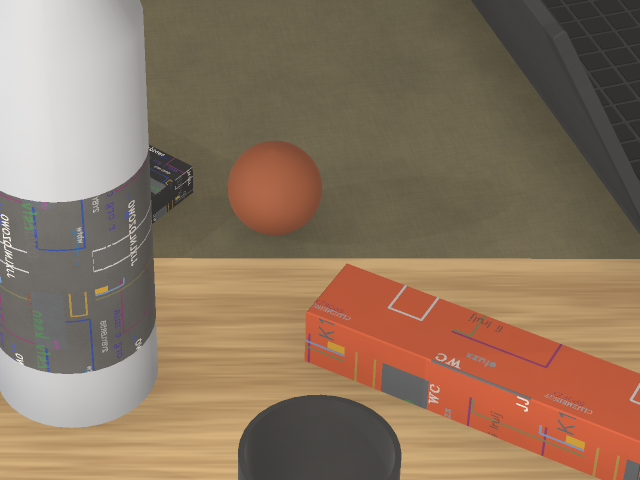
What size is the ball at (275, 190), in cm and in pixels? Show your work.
True size ≈ 5.4 cm
Edge pixels: (275, 141), (275, 234)
Size in pixels = 234 - 141 = 93 px
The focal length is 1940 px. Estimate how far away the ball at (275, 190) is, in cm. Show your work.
Depth = focal length × true size / size in pixels = 1940 × 5.4 / 93 = 112.6 cm
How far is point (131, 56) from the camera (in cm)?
90.6
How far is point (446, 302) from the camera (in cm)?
105.8
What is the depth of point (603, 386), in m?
1.011
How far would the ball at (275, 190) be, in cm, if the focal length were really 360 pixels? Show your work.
Depth = focal length × true size / size in pixels = 360 × 5.4 / 93 = 20.9 cm
